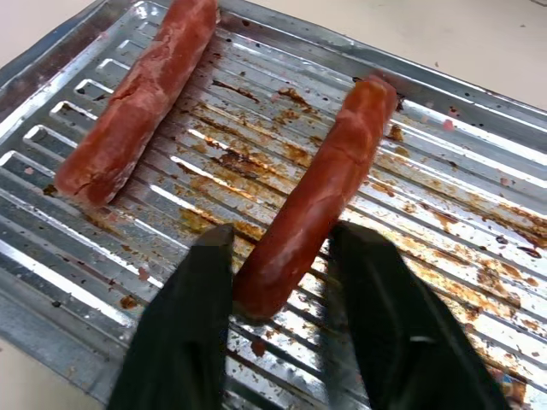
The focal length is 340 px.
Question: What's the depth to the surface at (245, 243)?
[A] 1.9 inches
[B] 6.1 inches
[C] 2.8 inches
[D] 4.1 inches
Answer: [D] 4.1 inches

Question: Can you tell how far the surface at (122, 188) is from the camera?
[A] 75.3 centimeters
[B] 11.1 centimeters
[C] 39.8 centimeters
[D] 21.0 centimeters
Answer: [B] 11.1 centimeters

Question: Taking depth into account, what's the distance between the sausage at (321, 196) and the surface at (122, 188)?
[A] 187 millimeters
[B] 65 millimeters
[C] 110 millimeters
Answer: [B] 65 millimeters

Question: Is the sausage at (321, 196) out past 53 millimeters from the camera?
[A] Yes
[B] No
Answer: [A] Yes

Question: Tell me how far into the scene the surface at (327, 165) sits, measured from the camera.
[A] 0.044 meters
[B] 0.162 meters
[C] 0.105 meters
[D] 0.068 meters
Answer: [C] 0.105 meters

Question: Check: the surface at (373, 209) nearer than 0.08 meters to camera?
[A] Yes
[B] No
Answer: [B] No

